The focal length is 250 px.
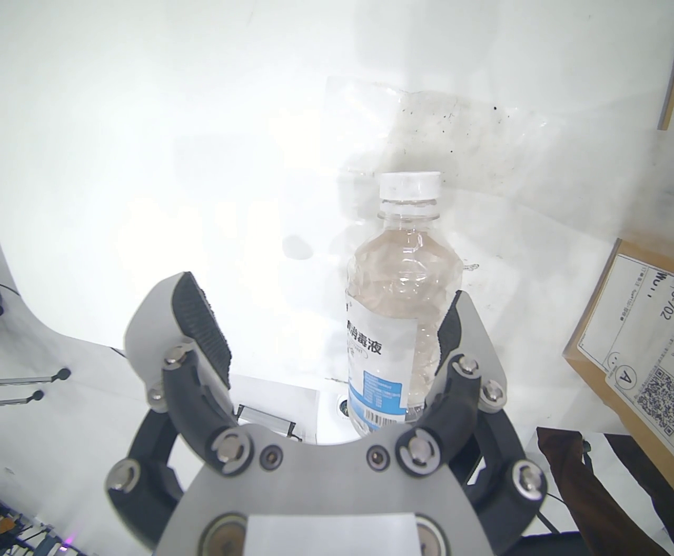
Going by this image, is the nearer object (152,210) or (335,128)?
(335,128)

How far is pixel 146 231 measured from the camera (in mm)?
192

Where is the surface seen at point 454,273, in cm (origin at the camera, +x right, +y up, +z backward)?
(6.5, 0.3, -12.6)

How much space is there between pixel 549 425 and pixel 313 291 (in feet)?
0.87

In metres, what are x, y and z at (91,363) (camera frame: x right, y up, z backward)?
(-1.216, -0.427, -1.216)

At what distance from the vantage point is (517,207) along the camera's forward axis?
5.89 inches

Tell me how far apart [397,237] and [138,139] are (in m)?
0.18

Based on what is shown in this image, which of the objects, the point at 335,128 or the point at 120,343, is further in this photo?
the point at 120,343

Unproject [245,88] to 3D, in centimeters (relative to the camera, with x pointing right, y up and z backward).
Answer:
(-4.8, 11.3, -14.2)

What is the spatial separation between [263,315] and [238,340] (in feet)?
0.14

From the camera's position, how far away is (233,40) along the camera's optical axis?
0.13 metres

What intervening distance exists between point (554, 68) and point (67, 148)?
0.32 metres

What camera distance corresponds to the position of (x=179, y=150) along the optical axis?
16.3 cm

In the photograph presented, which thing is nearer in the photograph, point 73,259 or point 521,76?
point 521,76

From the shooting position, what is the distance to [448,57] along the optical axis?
4.87 inches

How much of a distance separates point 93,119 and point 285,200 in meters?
0.15

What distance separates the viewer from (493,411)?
3.05 inches

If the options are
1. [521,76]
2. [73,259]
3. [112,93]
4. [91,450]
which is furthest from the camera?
[91,450]

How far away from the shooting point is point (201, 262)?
197mm

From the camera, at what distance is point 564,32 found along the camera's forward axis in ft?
0.36

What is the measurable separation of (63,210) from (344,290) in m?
0.24

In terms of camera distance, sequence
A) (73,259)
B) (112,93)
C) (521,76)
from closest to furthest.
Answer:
(521,76)
(112,93)
(73,259)

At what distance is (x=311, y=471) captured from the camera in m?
0.06
